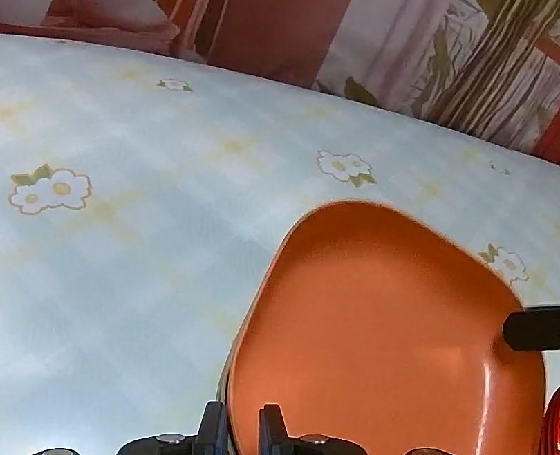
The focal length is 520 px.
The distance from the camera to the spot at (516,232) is 390 millimeters.
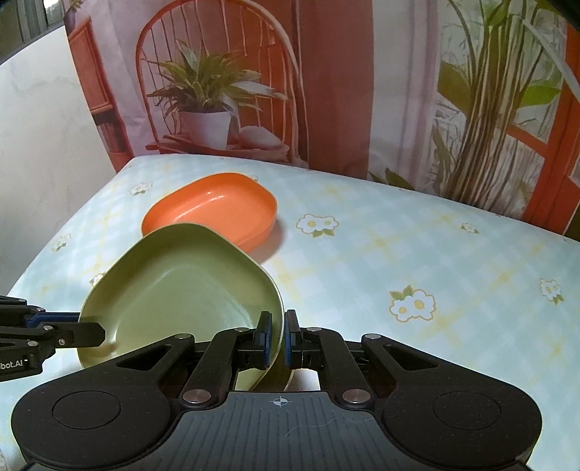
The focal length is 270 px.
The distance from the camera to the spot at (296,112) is 416 millimeters.
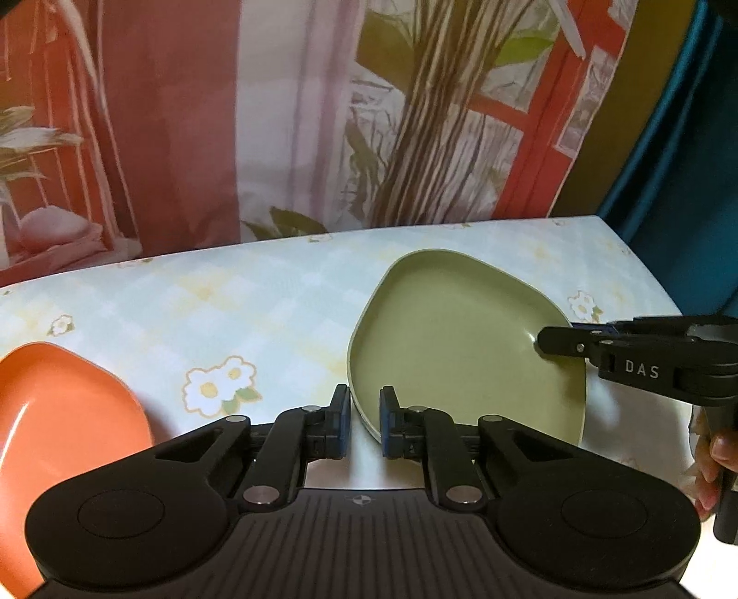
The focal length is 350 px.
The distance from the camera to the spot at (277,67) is 204 millimeters.
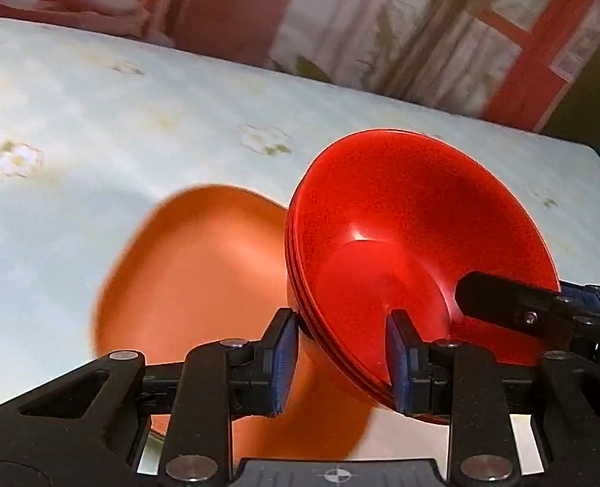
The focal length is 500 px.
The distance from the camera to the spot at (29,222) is 282 millimeters.
